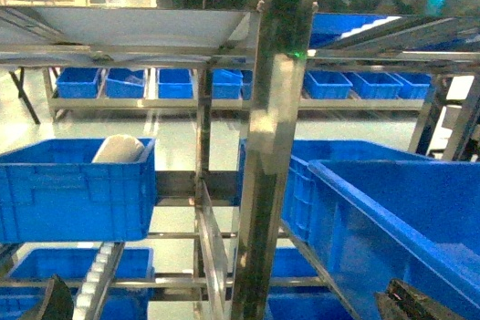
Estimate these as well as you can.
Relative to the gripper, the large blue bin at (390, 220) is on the right.
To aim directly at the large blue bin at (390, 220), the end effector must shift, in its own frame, down.
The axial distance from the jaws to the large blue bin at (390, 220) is 27.3 cm.
